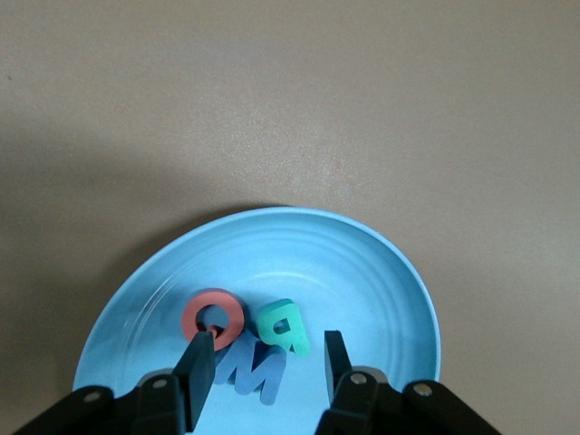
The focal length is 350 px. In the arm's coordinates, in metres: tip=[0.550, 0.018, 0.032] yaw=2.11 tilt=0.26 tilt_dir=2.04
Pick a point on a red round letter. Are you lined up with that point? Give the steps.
Red round letter: at (215, 317)
Spot straight below the gripper: (259, 324)
Error right in the picture ≈ -0.023 m
Error up in the picture ≈ 0.004 m
Picture right, in the arm's axes = (cos(yaw), sin(yaw)) = (cos(2.11), sin(2.11)) = (-0.513, 0.858)
Picture up, in the arm's axes = (-sin(yaw), cos(yaw)) = (-0.858, -0.513)
Move = error right × picture right + error up × picture up = -0.023 × (-0.513, 0.858) + 0.004 × (-0.858, -0.513) = (0.008, -0.022) m
New position = tip + move = (0.550, 0.018) + (0.008, -0.022) = (0.558, -0.004) m
Distance to move = √(0.008² + (-0.022)²) = 0.023 m
Lined up (within 0.02 m)? 0.023 ≥ 0.02, so no
